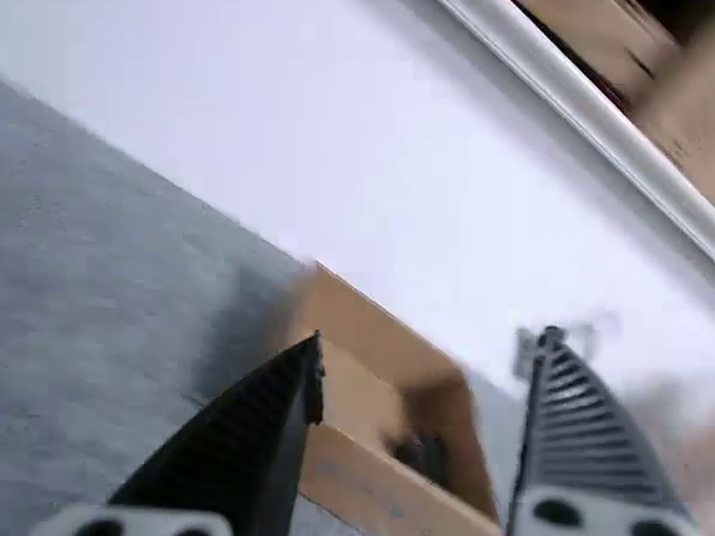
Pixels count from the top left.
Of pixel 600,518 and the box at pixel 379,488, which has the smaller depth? pixel 600,518
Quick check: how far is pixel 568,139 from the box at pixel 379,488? about 32.7 centimeters
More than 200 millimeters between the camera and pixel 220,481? nope
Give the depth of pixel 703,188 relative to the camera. about 50.9 centimeters
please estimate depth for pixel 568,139 about 45.6 centimeters
